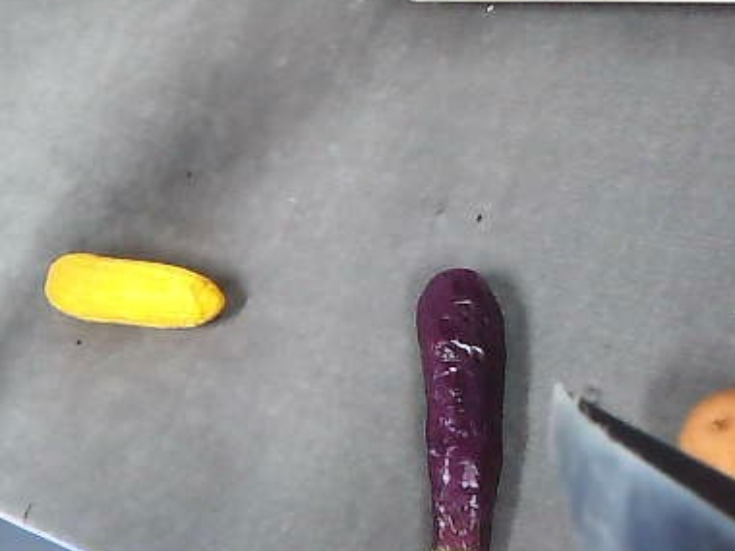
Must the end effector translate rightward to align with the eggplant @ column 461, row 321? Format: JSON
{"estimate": true}

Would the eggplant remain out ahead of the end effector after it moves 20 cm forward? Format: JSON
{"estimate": true}

